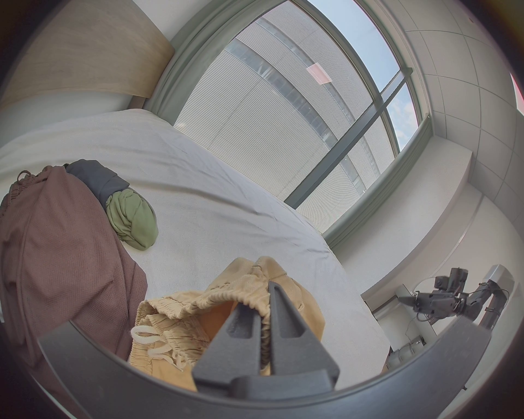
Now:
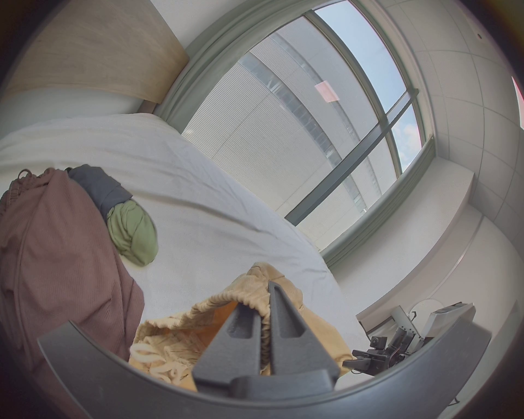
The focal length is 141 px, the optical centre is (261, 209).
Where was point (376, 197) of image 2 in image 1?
[374, 177]
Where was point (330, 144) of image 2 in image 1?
[326, 127]
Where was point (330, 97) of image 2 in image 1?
[323, 79]
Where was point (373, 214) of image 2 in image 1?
[372, 195]
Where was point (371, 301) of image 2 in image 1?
[374, 281]
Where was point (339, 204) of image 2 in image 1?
[338, 186]
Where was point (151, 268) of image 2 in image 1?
[152, 251]
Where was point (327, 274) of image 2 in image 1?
[329, 254]
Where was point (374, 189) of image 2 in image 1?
[373, 170]
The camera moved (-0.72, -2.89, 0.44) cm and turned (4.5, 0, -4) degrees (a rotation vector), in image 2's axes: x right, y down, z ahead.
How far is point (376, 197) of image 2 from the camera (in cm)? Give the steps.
Same point in image 1: (374, 177)
Lens distortion: too large to triangulate
Depth by eye ≈ 163.1 cm
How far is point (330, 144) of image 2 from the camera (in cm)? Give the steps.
Same point in image 1: (326, 127)
Lens distortion: too large to triangulate
Depth by eye ≈ 127.6 cm
